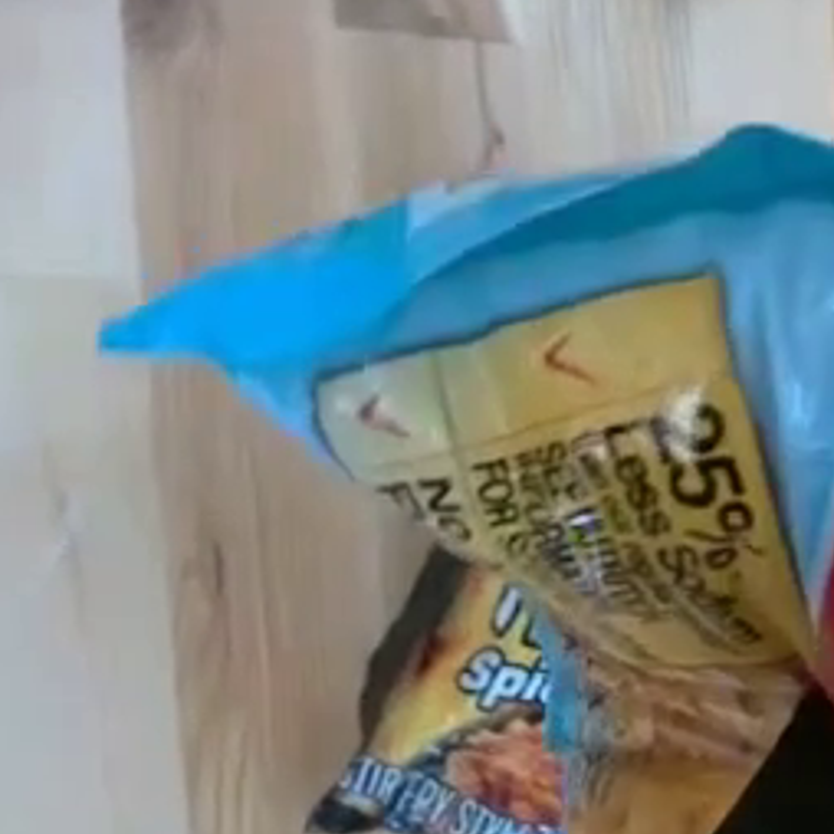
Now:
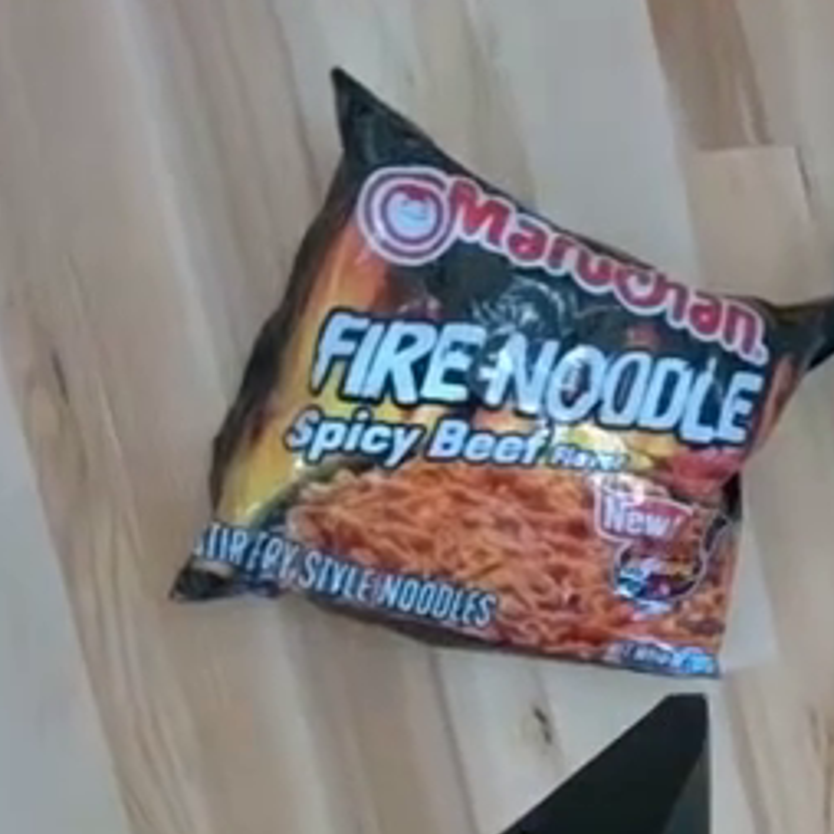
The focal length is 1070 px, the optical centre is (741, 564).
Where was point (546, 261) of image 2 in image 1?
hidden
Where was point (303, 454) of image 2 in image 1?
[477, 699]
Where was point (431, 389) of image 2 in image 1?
hidden
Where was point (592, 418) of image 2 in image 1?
hidden
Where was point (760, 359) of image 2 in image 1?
out of view
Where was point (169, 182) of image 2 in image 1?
hidden
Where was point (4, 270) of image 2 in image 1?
[179, 455]
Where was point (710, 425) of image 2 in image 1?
out of view
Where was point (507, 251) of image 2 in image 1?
hidden
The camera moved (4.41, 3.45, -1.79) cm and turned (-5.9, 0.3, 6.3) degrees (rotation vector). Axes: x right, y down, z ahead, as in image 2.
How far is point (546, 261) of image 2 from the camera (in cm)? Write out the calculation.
Same point in image 1: hidden, so can't triangulate
Estimated depth: about 24.3 cm
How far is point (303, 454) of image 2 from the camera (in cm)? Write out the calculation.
Same point in image 1: (477, 699)
Lens distortion: small
With the camera's turn undone = (477, 699) rotated by (5.9, -0.3, -6.3) degrees = (484, 617)
Disparity in x = 484 - 303 = 181 px
Pixels from centre = 484 - 741 = -257 px
Depth = (focal length * move right - pixels from centre * move ahead) / disparity = (1070 * 4.41 - (-257) * (-1.79)) / 181 = (4718.7 - 460.03) / 181 = 4258.67 / 181 = 23.5 cm
